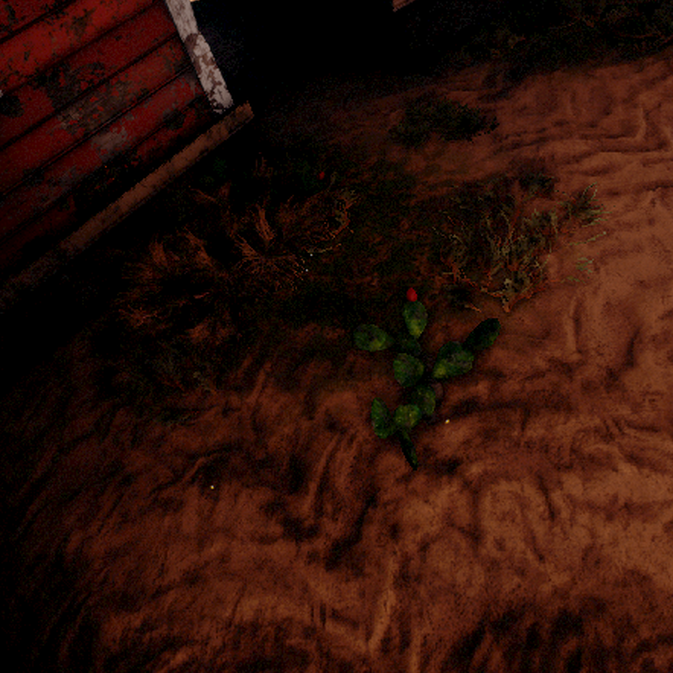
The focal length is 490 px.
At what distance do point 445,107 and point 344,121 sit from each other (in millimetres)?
891

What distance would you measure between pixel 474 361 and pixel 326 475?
0.88m

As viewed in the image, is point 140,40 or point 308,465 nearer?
point 308,465

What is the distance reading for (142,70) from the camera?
279 centimetres

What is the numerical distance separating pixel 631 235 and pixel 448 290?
97 centimetres

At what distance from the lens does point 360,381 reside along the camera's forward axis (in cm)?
254

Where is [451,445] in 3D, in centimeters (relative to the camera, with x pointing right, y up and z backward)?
(48, -46, -227)

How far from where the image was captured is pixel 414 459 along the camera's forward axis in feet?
6.06

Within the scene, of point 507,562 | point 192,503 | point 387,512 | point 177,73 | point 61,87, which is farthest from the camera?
point 177,73

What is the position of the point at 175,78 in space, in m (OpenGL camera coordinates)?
(-1.07, 1.72, -2.97)

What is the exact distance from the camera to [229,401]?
264 cm

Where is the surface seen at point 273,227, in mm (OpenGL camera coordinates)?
(-407, 691, -2979)

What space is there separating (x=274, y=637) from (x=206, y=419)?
1.04 m

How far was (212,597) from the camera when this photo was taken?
6.87 ft

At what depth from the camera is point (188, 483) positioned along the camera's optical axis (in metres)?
2.40

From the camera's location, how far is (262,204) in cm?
322

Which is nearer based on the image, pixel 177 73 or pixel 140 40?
pixel 140 40

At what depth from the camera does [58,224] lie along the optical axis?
282cm

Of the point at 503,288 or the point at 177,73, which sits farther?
the point at 177,73

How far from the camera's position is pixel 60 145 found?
103 inches

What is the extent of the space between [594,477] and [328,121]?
3442 mm

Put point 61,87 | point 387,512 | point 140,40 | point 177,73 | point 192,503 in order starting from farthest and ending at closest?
point 177,73, point 140,40, point 61,87, point 192,503, point 387,512

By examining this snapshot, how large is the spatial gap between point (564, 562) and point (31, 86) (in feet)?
11.0
